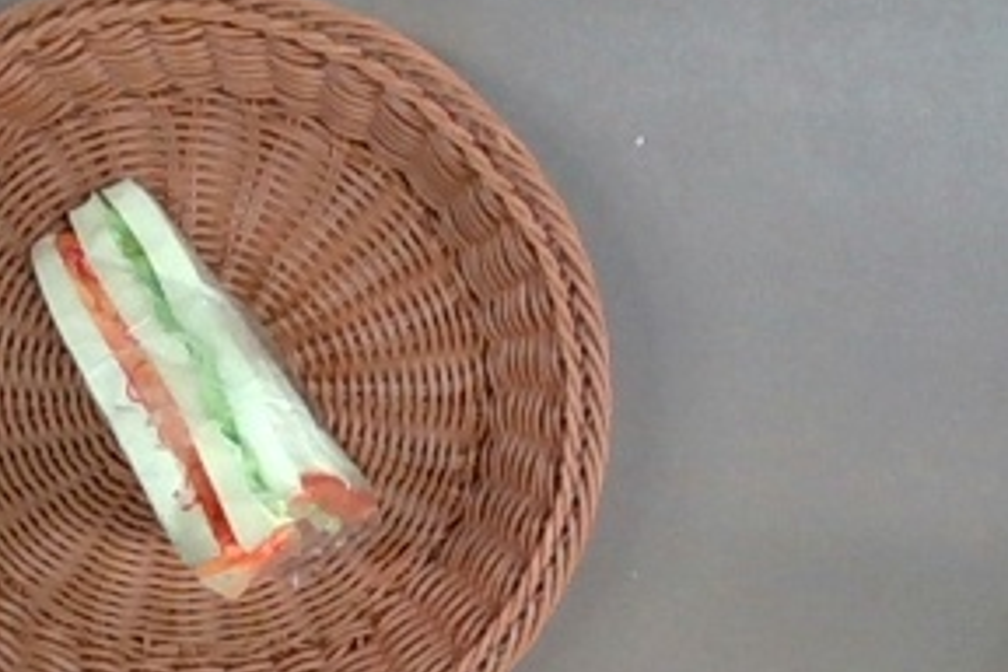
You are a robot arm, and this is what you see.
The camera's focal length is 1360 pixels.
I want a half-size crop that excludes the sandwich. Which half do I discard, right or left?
Left
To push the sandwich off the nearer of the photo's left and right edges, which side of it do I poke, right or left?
Right
